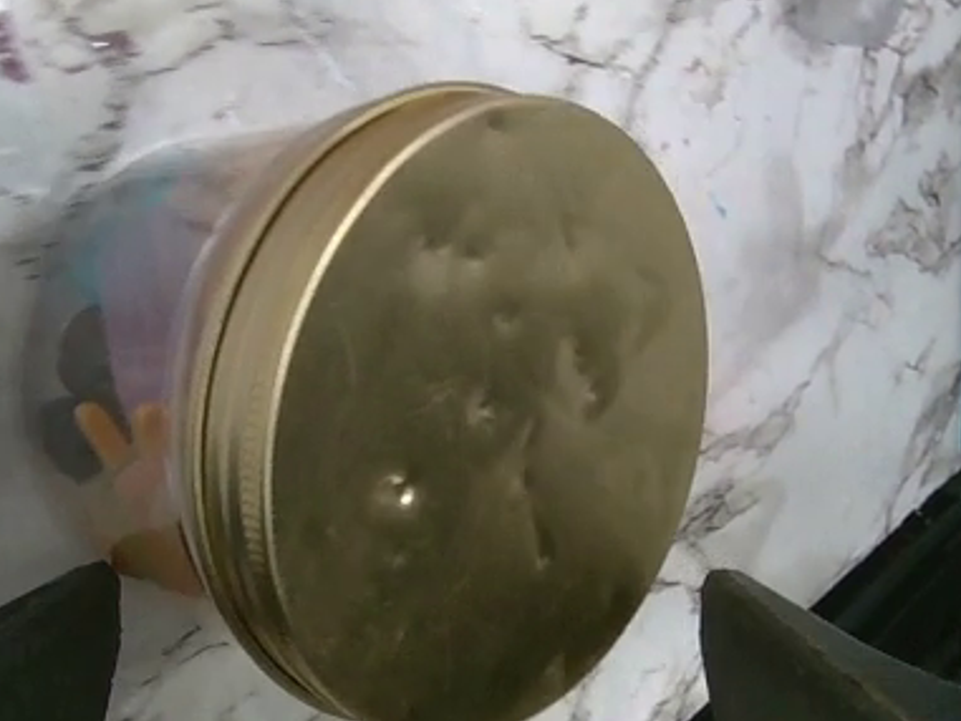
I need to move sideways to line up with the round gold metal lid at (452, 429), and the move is 0.7 cm right.
